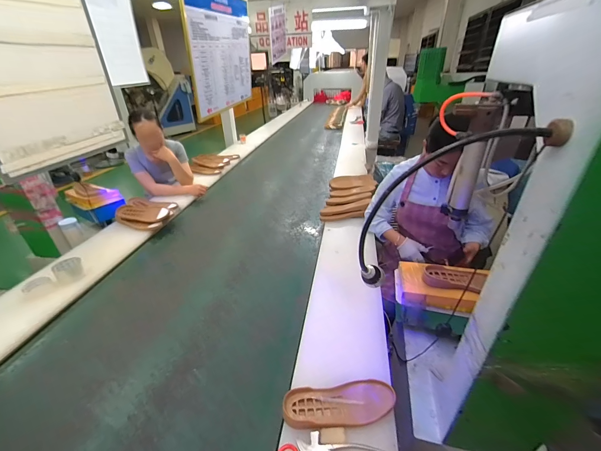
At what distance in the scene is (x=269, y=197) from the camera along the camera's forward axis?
72.10 inches

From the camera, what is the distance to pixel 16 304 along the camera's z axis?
3.060 ft

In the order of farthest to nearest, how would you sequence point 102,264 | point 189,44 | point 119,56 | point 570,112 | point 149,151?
point 149,151, point 102,264, point 189,44, point 119,56, point 570,112

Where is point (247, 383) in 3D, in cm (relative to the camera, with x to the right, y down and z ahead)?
(-14.1, 42.2, 72.6)

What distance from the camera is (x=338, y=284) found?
3.225ft

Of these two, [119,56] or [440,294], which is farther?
[440,294]

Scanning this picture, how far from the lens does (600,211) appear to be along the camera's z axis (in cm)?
29.0

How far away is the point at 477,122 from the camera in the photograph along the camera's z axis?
0.628 metres

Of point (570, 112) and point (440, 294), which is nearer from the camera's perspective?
point (570, 112)

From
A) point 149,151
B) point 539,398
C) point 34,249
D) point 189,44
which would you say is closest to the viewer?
point 539,398

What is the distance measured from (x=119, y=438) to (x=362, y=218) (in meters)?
1.168

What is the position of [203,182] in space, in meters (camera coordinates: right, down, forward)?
(-0.726, -0.322, 2.034)

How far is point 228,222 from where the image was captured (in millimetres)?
1498

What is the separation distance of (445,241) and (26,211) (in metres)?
1.932

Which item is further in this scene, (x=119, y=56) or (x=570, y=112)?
(x=119, y=56)

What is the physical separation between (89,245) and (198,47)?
0.942 metres

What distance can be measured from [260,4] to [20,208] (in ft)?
7.059

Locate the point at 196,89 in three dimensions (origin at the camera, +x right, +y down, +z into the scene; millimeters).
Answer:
(-412, -536, 1070)

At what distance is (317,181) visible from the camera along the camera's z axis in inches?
83.77

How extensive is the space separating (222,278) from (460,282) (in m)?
0.854

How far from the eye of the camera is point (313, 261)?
3.914ft

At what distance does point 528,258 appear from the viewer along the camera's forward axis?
0.393 meters

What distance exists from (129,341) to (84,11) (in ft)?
2.886
